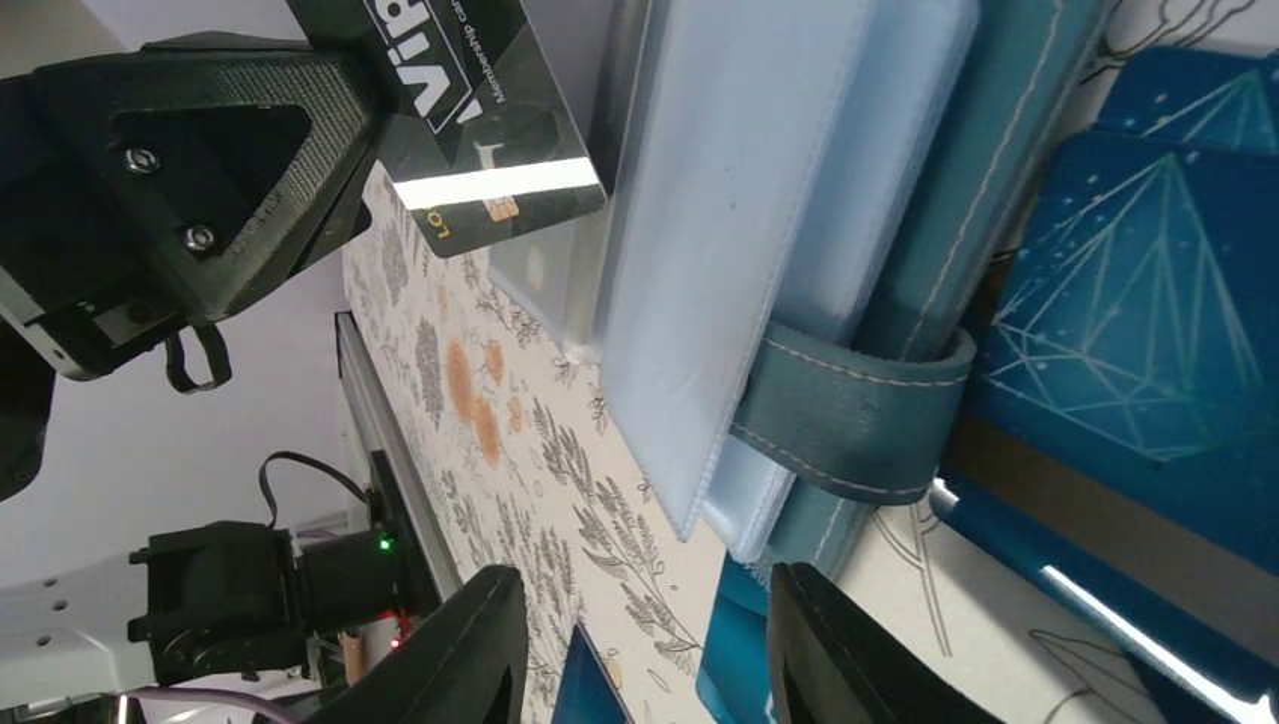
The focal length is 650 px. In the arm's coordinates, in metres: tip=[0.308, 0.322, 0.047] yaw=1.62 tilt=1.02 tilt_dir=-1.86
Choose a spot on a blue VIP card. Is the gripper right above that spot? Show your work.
Blue VIP card: at (1125, 376)
Where the gripper would land: (812, 547)
Gap right in the image ≈ 0.043 m
Gap up in the image ≈ 0.035 m
Image right, in the arm's axes = (cos(yaw), sin(yaw)) = (cos(1.62), sin(1.62)) = (-0.049, 0.999)
Image up, in the arm's axes = (-sin(yaw), cos(yaw)) = (-0.999, -0.049)
Move = gap right × image right + gap up × image up = 0.043 × (-0.049, 0.999) + 0.035 × (-0.999, -0.049) = (-0.037, 0.041) m
New position = tip + move = (0.308, 0.322) + (-0.037, 0.041) = (0.271, 0.363) m
Distance to move = √((-0.037)² + 0.041²) = 0.055 m
Lined up (within 0.02 m)? 0.055 ≥ 0.02, so no
